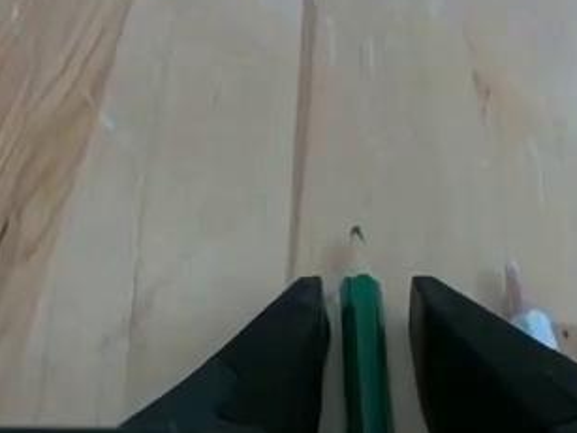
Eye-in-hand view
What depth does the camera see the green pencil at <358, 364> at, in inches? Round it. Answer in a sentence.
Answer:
The green pencil at <358, 364> appears at a camera distance of 3 inches.
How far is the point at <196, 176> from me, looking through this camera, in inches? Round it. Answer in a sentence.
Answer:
The depth of the point at <196, 176> is 3 inches.
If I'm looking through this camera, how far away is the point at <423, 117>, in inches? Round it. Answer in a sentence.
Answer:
The point at <423, 117> sits 4 inches from the camera.
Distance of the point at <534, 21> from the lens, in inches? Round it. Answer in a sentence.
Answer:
The camera sees the point at <534, 21> at a depth of 4 inches.
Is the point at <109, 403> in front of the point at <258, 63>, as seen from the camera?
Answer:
yes
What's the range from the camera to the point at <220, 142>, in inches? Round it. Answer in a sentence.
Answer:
The camera is separated from the point at <220, 142> by 4 inches.
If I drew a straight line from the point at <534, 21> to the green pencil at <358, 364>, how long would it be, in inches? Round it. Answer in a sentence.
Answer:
The direct distance between the point at <534, 21> and the green pencil at <358, 364> works out to 3 inches.
